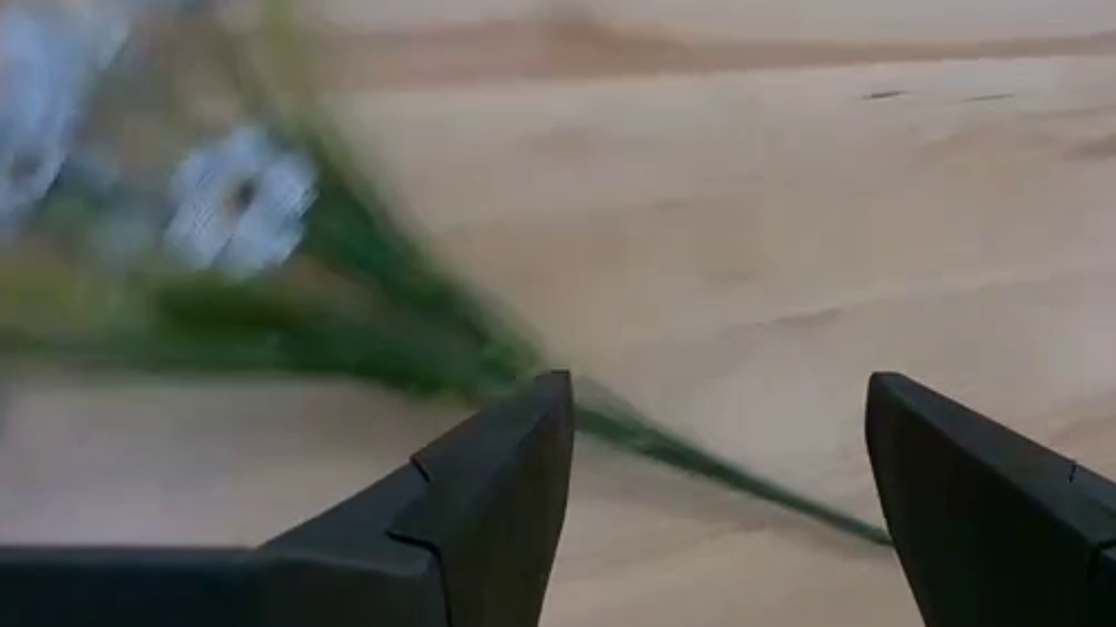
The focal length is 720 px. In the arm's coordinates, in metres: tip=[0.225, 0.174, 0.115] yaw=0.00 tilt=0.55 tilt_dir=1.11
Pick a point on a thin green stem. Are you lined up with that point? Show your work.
Thin green stem: at (281, 290)
Going straight down, the gripper lands at: (594, 397)
Error right in the image ≈ -0.090 m
Error up in the image ≈ 0.031 m
Image right, in the arm's axes = (cos(yaw), sin(yaw)) = (cos(0.00), sin(0.00)) = (1.000, 0.000)
Image up, in the arm's axes = (-sin(yaw), cos(yaw)) = (0.000, 1.000)
Move = error right × image right + error up × image up = -0.090 × (1.000, 0.000) + 0.031 × (0.000, 1.000) = (-0.090, 0.031) m
Goal = tip + move = (0.225, 0.174) + (-0.090, 0.031) = (0.135, 0.205) m
Distance to move = √((-0.090)² + 0.031²) = 0.095 m
Lined up (within 0.02 m)? 0.095 ≥ 0.02, so no
